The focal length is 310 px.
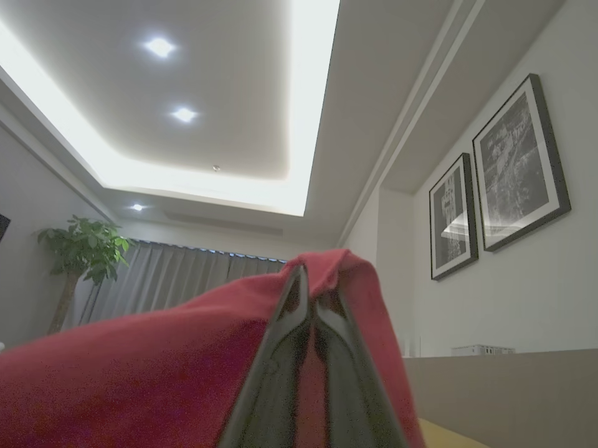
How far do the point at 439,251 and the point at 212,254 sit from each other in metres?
3.099

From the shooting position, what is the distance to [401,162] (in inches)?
83.92

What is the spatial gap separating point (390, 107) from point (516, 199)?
1.100 metres

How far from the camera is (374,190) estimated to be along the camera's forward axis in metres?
2.560

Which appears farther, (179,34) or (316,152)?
(316,152)

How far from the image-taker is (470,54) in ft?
4.658

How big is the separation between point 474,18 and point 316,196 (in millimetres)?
1989

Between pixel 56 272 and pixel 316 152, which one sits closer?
pixel 316 152

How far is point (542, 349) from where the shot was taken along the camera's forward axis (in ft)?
3.100

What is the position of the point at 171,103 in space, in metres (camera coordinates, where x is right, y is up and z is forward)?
(-0.980, 0.925, 2.463)

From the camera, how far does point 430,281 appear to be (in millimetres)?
1834

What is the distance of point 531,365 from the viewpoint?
2.178 feet

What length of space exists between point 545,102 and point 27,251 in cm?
384.6

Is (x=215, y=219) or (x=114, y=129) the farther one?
(x=215, y=219)

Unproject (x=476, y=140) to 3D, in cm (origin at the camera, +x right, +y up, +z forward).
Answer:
(91.8, 42.9, 157.7)

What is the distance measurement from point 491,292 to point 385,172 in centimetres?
125.1

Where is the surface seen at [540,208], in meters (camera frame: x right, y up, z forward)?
(0.865, 0.059, 1.061)

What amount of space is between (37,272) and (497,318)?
3699 mm

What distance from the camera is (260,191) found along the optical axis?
337.0 centimetres

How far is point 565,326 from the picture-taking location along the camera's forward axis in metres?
0.886

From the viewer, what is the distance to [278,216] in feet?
11.832

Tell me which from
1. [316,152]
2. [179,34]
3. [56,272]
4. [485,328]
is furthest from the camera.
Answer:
[56,272]

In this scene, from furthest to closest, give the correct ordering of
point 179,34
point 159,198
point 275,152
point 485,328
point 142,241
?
point 142,241 > point 159,198 > point 275,152 > point 179,34 > point 485,328
